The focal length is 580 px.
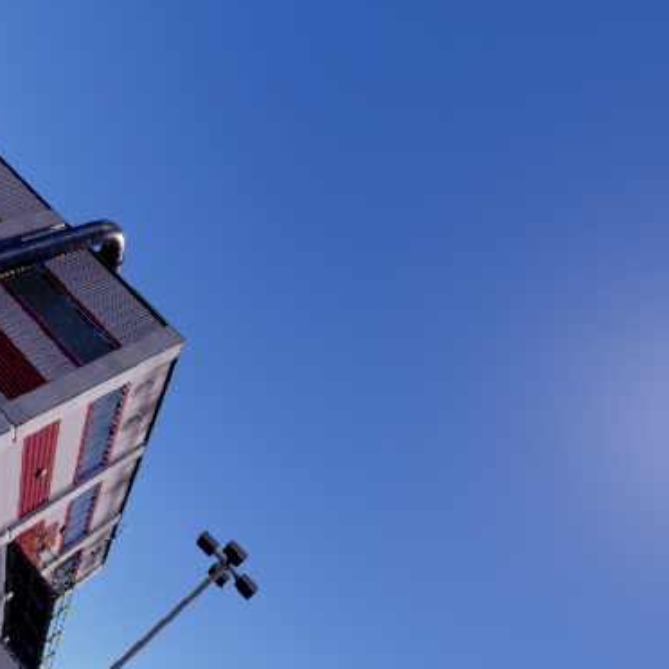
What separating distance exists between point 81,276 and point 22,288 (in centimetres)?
246

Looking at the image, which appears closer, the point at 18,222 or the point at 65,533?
the point at 18,222

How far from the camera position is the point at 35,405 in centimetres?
1791

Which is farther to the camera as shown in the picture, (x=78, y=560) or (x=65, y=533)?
(x=78, y=560)

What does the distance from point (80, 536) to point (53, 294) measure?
16251 millimetres

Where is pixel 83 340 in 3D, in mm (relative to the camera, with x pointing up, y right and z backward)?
(-272, -10242, -20980)

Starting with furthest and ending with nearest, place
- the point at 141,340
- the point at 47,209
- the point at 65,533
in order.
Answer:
1. the point at 65,533
2. the point at 47,209
3. the point at 141,340

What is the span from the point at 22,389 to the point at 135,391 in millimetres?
5154

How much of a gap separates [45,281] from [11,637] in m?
24.5

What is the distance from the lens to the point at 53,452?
2078 cm

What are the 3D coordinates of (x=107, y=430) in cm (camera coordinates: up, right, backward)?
(-425, -1059, -2371)

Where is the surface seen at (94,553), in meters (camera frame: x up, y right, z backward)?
(-13.86, -16.05, -33.69)

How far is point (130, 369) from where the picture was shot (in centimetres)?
2079

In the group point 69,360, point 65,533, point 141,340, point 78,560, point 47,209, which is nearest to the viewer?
point 69,360

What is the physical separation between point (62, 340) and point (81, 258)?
488cm

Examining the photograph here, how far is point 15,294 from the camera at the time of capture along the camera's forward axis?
20829 millimetres

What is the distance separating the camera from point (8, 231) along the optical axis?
22526 mm

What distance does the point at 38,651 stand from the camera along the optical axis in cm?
2747

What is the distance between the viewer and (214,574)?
55.9 ft

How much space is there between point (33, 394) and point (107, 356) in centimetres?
314

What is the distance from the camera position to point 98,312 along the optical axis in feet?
72.4

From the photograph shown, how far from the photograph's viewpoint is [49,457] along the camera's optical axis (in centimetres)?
2085
